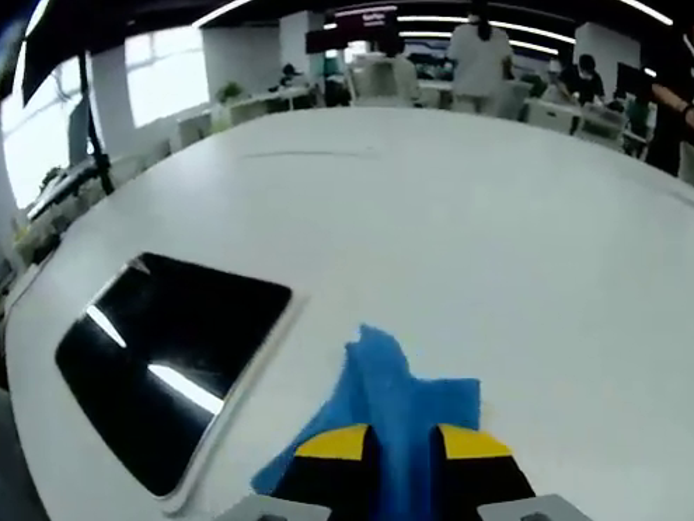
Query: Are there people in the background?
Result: Yes, several people are in the background.
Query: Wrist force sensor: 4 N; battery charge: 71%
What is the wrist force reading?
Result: 4 N
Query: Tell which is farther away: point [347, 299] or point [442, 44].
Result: point [442, 44]
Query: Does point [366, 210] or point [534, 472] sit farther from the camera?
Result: point [366, 210]
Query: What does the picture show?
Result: A gripper with yellow and black fingers holds a blue cloth over a white table beside a shiny black tablet-like object, with people in an office behind.
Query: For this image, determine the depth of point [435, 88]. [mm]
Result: 2240
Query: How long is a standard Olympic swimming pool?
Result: A standard Olympic swimming pool is 50 metres long.
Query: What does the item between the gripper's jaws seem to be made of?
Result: Soft fabric
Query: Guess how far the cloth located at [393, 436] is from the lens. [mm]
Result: 96
